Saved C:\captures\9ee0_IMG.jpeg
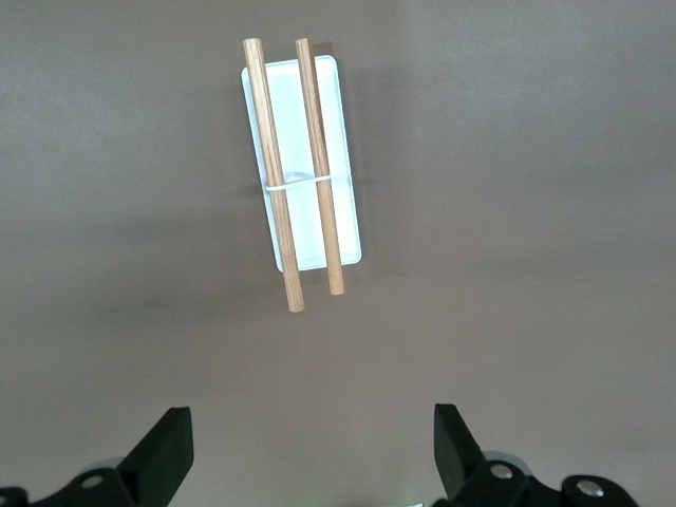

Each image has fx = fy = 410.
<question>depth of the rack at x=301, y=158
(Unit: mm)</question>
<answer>468 mm.</answer>
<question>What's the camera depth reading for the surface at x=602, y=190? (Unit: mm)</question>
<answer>504 mm.</answer>
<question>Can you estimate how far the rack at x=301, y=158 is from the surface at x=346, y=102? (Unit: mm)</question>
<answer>82 mm.</answer>
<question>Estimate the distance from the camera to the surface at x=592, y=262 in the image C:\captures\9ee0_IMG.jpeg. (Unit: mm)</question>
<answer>529 mm.</answer>
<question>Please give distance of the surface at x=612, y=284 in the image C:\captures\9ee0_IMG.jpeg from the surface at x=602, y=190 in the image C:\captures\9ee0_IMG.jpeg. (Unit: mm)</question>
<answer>129 mm.</answer>
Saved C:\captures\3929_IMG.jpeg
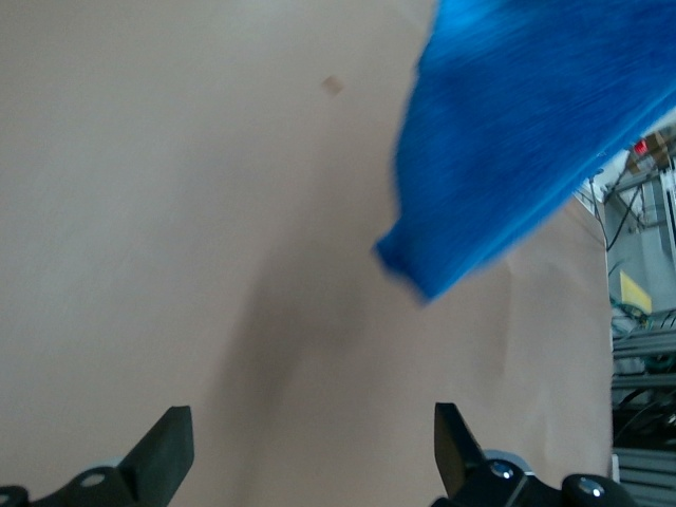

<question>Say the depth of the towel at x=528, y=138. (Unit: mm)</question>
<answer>214 mm.</answer>
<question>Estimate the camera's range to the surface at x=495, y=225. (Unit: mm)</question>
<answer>220 mm.</answer>
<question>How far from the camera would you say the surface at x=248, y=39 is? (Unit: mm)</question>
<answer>500 mm.</answer>
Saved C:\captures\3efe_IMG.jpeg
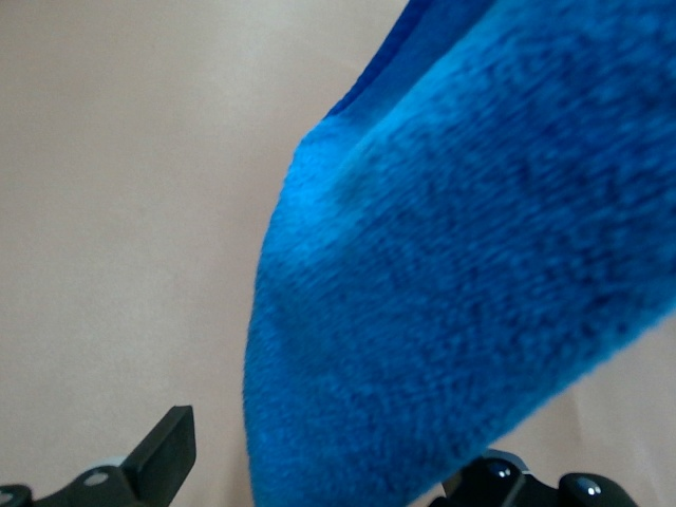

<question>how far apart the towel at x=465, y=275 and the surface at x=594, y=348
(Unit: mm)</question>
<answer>37 mm.</answer>
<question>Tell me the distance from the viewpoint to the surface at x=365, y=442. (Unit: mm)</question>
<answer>137 mm.</answer>
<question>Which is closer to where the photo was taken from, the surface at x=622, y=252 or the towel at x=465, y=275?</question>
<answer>The surface at x=622, y=252.</answer>
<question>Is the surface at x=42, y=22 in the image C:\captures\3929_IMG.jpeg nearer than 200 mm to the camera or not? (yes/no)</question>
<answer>No.</answer>
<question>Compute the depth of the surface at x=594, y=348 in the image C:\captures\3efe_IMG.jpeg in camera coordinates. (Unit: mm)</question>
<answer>99 mm.</answer>
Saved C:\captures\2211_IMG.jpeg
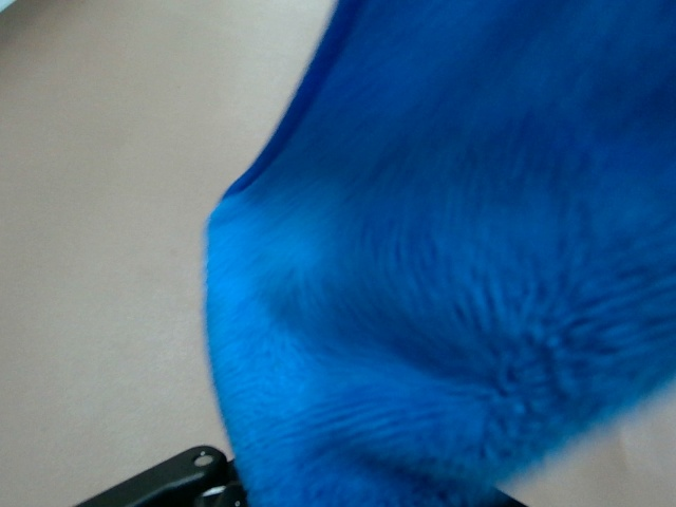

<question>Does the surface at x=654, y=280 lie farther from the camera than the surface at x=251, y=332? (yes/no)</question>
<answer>No.</answer>
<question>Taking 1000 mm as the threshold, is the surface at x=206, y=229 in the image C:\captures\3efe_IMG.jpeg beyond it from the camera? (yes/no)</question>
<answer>No.</answer>
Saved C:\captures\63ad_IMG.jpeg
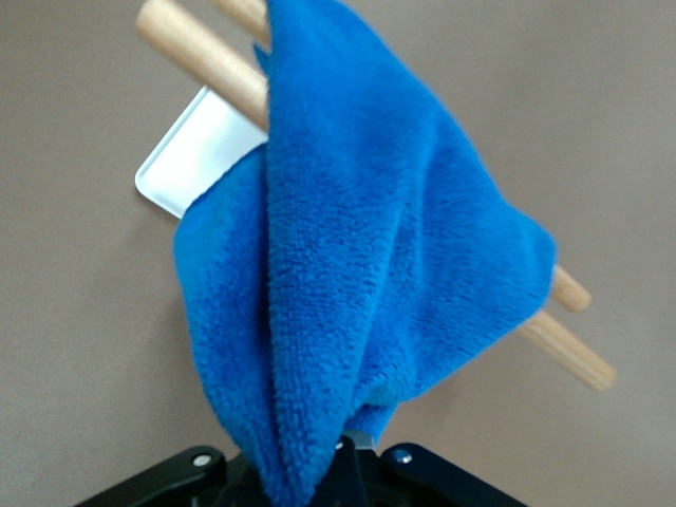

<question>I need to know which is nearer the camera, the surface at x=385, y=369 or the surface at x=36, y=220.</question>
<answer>The surface at x=385, y=369.</answer>
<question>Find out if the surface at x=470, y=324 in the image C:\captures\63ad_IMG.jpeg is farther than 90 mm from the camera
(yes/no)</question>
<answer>Yes.</answer>
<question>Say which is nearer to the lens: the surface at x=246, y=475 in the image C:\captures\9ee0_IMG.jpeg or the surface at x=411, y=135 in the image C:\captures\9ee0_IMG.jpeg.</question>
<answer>The surface at x=411, y=135 in the image C:\captures\9ee0_IMG.jpeg.</answer>
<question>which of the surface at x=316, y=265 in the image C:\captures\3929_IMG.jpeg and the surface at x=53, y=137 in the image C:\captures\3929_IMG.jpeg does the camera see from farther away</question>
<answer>The surface at x=316, y=265 in the image C:\captures\3929_IMG.jpeg.</answer>
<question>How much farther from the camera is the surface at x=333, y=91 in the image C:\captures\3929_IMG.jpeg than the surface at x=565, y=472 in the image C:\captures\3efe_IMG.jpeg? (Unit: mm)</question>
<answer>93 mm.</answer>
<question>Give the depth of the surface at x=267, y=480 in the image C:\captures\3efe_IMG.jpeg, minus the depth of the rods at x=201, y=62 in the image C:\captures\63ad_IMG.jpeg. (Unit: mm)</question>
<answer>33 mm.</answer>
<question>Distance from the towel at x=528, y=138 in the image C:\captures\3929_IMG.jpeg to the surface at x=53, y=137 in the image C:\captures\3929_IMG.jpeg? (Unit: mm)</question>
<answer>367 mm.</answer>
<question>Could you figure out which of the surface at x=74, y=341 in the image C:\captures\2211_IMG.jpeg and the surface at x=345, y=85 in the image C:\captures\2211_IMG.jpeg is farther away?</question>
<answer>The surface at x=74, y=341 in the image C:\captures\2211_IMG.jpeg.</answer>
